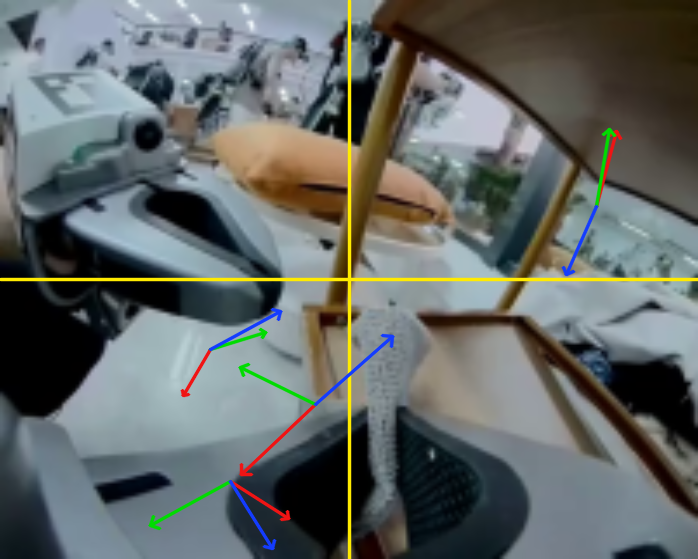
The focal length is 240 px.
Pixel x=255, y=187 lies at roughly 29.7 cm from the camera.
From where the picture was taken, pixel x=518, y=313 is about 26.7 cm away.
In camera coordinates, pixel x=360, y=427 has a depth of 8.4 cm.
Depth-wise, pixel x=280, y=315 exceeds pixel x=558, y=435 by 48.1 cm.
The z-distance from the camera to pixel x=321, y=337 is 16.4 cm.
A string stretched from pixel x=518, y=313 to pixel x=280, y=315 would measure 53.7 cm.
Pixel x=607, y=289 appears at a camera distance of 29.5 cm.
